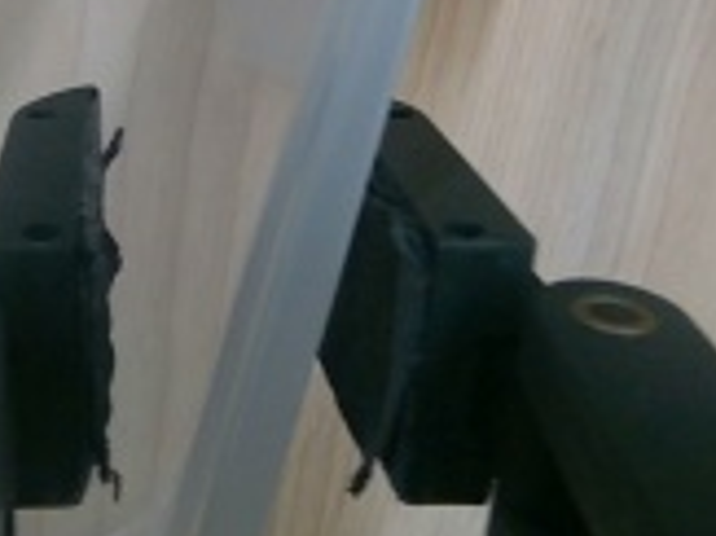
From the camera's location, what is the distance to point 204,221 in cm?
16.4

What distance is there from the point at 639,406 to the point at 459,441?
21 millimetres

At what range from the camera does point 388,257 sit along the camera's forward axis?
0.291 ft

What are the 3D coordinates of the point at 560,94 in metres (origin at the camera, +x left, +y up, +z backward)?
(-0.033, 0.030, -0.173)

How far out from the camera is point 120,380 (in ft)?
0.53

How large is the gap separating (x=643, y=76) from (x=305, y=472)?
0.09 m

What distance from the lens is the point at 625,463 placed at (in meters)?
0.07

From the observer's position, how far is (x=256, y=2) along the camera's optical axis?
168 millimetres

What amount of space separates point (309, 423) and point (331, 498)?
0.01m

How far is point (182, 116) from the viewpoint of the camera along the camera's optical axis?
0.17m

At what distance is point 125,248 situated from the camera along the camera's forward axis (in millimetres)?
162

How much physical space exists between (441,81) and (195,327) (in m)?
0.06

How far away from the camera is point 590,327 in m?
0.08

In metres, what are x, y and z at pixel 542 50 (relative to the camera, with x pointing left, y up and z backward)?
(-0.031, 0.038, -0.174)

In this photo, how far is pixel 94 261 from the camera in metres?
0.08

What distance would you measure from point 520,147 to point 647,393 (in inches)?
4.00

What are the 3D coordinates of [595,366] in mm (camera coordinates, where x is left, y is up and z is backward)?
(-17, -7, -77)
